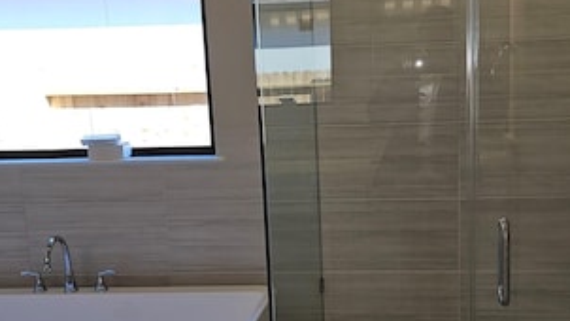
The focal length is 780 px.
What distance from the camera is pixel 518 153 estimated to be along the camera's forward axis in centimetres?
269

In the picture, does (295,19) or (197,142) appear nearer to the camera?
(295,19)

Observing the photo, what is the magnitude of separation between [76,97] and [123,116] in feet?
0.73

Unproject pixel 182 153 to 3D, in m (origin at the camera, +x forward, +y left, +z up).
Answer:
(3.33, 0.43, 0.02)

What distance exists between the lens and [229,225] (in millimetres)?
3202

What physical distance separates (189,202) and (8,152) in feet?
2.90

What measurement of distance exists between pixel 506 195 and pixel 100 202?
1641 millimetres

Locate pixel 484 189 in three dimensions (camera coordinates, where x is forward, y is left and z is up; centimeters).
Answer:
(274, -70, -10)

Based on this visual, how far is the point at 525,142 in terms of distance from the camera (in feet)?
8.82

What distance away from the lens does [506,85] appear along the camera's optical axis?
2.68 m

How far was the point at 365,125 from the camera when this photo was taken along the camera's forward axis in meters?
2.88

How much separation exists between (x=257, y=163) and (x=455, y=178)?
31.7 inches

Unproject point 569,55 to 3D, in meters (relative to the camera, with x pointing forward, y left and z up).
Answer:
(2.66, -0.97, 0.35)

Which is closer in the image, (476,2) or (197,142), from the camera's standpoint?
(476,2)

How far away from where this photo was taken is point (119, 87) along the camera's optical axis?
11.2 ft

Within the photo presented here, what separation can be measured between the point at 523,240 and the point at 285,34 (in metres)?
1.11

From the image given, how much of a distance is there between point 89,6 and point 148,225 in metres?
0.95

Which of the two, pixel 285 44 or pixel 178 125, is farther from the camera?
pixel 178 125

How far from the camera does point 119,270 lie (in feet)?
10.9

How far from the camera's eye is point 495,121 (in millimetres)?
2699

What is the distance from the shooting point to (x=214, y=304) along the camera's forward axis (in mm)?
3082
